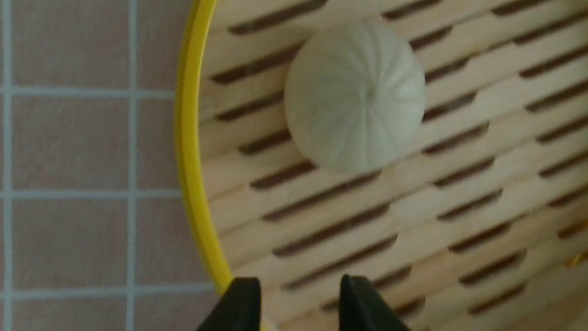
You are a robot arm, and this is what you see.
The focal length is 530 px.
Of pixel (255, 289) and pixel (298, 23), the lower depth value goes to pixel (255, 289).
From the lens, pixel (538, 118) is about 233 millimeters away.
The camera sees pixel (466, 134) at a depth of 230 millimeters.
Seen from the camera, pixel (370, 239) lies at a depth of 220 millimeters.
